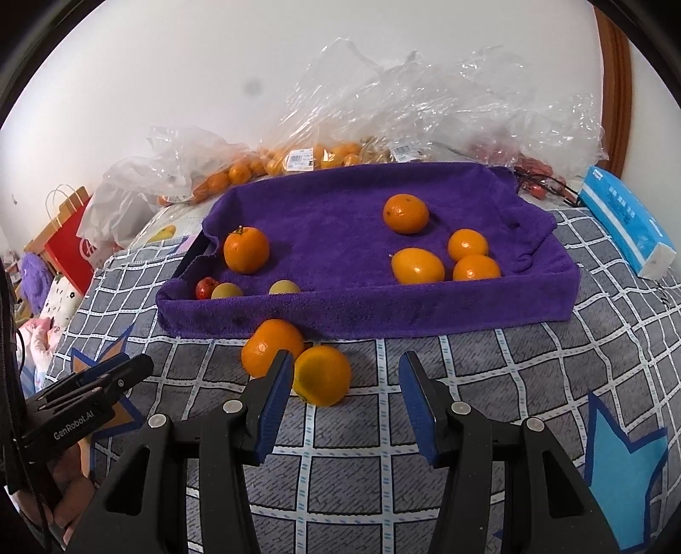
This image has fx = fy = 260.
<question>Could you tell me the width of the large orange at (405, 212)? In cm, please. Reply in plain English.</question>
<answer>About 4.2 cm, judging by the image.</answer>
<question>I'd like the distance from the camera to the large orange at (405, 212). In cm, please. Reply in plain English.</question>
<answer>That's 21.9 cm.</answer>
